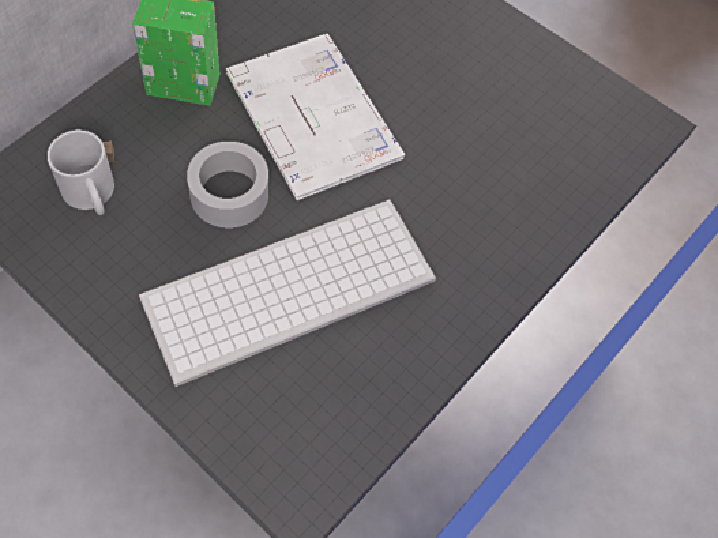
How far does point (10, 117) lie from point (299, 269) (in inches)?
29.01

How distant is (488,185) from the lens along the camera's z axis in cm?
122.3

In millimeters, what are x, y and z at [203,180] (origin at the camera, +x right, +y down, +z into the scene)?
(-212, -121, 1175)

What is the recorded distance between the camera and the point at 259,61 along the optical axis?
1.28m

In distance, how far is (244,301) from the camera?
3.588 feet

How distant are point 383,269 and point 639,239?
104.2cm

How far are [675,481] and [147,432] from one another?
1.02m

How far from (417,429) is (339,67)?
55.2 centimetres

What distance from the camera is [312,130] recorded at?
1.23 m

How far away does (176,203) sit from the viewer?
1.17 m

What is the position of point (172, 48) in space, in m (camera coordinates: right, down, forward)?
(-0.250, -0.296, 1.148)

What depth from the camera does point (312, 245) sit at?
1.14 metres

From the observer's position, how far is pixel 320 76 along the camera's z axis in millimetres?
1275

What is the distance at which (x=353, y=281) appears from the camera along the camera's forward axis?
3.666ft

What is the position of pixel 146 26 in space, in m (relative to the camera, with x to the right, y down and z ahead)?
(-0.278, -0.318, 1.118)

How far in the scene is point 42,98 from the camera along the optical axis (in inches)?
61.48
